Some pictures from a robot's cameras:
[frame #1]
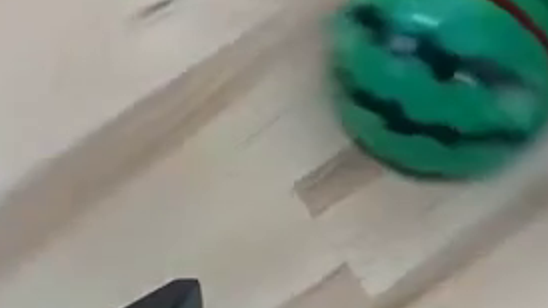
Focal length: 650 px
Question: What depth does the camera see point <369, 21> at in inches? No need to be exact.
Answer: approx. 6in

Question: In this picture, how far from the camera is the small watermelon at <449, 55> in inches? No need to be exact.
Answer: approx. 5in

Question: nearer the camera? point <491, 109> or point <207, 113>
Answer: point <491, 109>

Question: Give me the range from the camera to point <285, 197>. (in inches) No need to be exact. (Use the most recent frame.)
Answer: approx. 8in

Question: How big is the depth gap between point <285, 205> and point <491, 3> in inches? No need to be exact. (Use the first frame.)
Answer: approx. 2in

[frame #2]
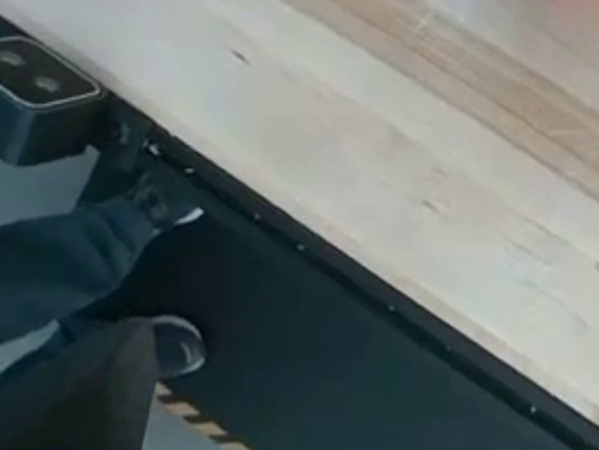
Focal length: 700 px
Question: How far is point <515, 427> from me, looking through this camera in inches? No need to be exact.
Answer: approx. 11in

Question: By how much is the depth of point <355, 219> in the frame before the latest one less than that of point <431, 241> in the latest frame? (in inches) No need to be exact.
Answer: 3in

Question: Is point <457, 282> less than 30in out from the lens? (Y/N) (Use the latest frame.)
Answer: Y

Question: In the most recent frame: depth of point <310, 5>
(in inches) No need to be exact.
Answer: approx. 10in

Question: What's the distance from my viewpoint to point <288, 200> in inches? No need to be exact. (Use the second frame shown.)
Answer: approx. 11in

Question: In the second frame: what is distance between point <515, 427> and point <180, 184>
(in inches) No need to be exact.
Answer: approx. 7in

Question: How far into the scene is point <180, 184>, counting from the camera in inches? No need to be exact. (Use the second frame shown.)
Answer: approx. 12in

